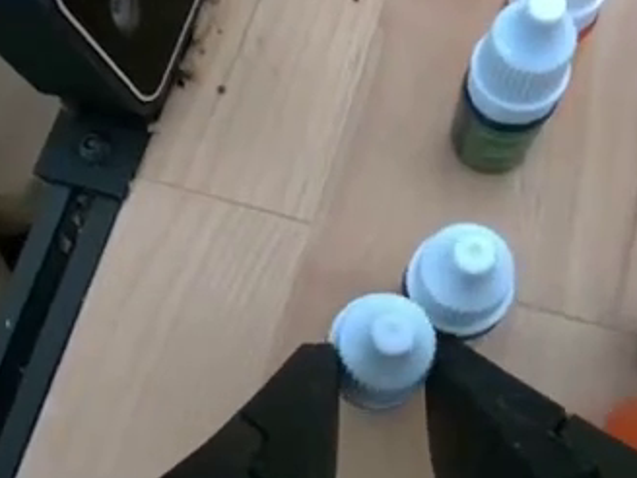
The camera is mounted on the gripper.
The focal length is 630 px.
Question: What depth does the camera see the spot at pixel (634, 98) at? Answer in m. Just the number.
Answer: 0.143

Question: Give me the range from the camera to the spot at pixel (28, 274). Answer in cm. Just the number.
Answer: 14.8

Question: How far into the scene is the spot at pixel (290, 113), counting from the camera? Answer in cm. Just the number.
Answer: 15.0

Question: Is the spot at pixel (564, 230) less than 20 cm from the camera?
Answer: yes

